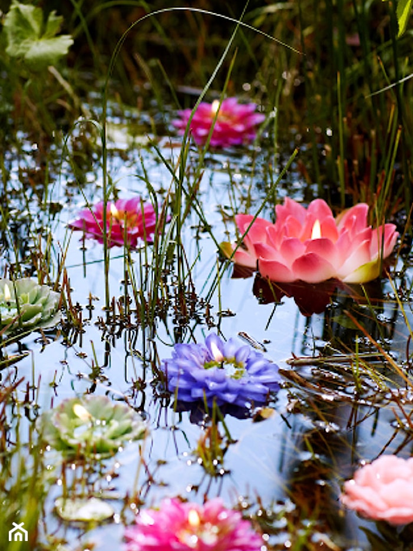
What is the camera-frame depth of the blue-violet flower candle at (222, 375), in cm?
202.7
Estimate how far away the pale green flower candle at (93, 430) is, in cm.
195.5
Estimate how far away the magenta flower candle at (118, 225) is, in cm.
232.8
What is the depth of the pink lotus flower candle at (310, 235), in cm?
225.2
